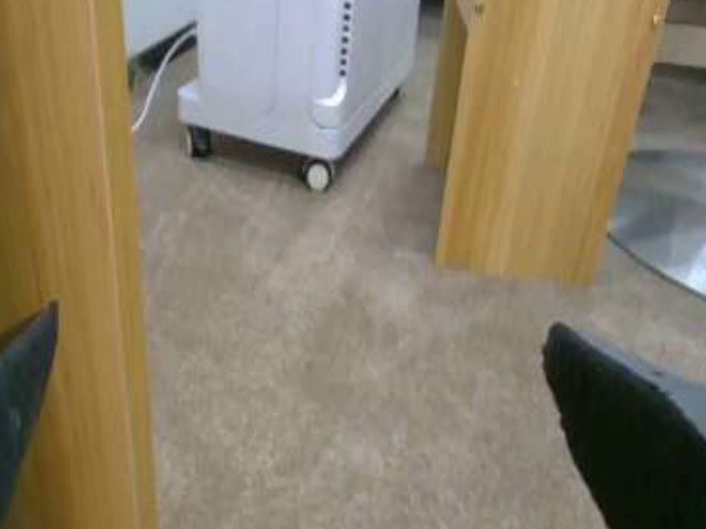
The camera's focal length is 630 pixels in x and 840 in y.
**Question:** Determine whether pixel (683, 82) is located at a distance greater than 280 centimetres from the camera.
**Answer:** no

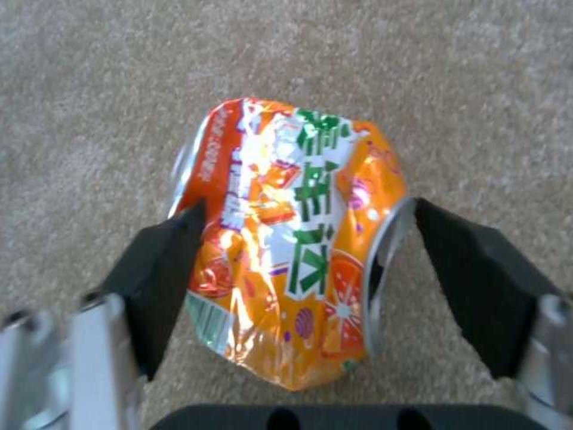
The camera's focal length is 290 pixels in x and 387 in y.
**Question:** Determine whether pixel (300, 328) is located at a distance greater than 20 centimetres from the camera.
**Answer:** no

